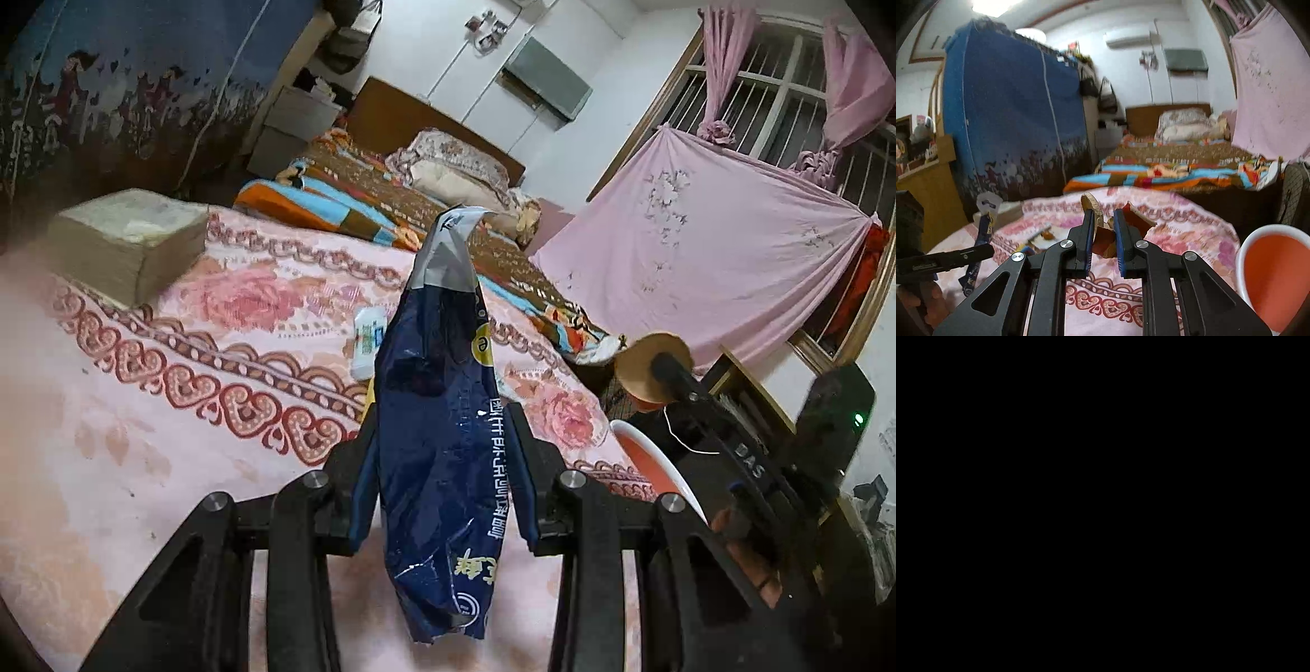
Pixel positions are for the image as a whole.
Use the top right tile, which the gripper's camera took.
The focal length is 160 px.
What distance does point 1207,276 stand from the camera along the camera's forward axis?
4.7cm

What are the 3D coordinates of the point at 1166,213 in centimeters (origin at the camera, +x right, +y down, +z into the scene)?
(11.5, 7.2, 25.9)

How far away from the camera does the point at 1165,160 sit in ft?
3.522

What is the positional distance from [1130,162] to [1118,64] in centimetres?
216.5

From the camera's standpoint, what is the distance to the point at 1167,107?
219.5cm

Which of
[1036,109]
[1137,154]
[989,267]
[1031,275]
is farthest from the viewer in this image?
[1137,154]

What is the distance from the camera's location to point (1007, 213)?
0.344 m

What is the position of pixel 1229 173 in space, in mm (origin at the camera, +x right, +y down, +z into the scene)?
(642, 3, 606)

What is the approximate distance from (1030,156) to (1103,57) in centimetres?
238.3

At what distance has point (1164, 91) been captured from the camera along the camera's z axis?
2.206m

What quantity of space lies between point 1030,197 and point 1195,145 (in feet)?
5.411

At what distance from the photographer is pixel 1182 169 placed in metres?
0.823

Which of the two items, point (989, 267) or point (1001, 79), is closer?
point (989, 267)

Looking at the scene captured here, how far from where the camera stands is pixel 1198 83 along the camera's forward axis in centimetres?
195.1

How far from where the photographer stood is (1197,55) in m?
1.700

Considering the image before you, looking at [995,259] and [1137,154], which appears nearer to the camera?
[995,259]

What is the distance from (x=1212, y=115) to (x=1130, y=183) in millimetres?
2158
